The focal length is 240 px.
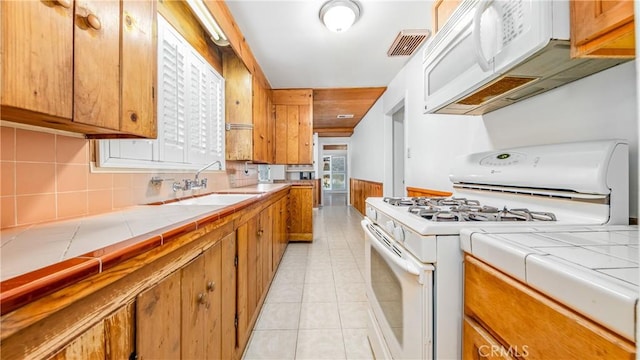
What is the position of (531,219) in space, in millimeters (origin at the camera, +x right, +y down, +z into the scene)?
(804, 150, 912)

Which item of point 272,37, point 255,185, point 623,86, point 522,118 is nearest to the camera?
point 623,86

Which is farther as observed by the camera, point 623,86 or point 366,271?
point 366,271

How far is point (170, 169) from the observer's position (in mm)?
1682

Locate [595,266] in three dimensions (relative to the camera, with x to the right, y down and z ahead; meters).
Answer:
(0.54, 0.17, 0.47)

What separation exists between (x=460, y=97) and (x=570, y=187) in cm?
60

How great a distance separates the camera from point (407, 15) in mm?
2176

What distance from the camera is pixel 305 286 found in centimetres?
227

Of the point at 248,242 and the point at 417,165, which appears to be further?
the point at 417,165

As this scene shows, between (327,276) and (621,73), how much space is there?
2344 millimetres

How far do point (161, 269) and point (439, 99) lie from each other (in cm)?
154

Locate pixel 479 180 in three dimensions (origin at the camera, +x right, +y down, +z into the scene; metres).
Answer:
(0.92, 0.00, 1.38)

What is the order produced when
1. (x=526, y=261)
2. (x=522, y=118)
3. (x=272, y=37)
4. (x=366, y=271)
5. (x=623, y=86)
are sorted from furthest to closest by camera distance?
(x=272, y=37), (x=366, y=271), (x=522, y=118), (x=623, y=86), (x=526, y=261)

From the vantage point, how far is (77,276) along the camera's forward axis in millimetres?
420

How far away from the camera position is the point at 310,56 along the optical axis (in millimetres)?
2975

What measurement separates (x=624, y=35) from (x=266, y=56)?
2996 mm

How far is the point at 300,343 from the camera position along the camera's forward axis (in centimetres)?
152

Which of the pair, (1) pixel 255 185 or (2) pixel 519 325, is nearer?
(2) pixel 519 325

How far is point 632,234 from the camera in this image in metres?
0.69

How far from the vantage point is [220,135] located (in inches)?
100

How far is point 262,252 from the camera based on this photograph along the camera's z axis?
6.27ft

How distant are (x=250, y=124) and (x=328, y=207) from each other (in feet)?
16.1

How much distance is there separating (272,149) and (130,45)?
312 centimetres
